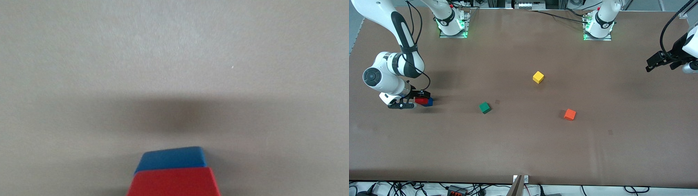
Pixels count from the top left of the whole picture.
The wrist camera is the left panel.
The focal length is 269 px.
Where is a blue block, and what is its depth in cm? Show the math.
Pixel: (171, 159)
Edges: (139, 162), (204, 156)
Apparent size = √((204 - 139)² + (162 - 156)²) = 65 px
Real size ≈ 4.9 cm
Depth = focal length · real size / apparent size = 269 · 4.9 / 65 = 20.3 cm
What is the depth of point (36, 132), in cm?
21.5
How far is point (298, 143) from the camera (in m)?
0.227
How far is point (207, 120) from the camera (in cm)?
21.9
